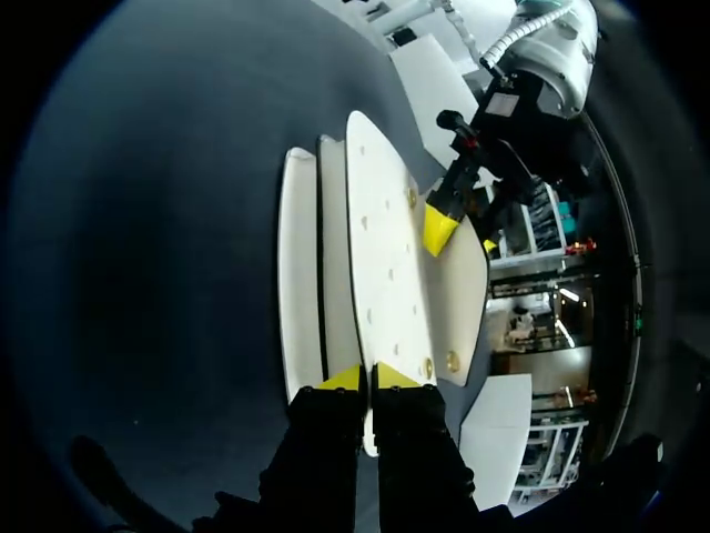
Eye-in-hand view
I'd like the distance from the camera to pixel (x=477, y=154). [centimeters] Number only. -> 15.3
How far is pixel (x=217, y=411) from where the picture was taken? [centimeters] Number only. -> 9.0
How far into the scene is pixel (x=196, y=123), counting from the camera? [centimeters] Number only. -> 9.5
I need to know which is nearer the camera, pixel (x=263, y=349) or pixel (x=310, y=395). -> pixel (x=310, y=395)
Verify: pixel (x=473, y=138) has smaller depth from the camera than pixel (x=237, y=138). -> No
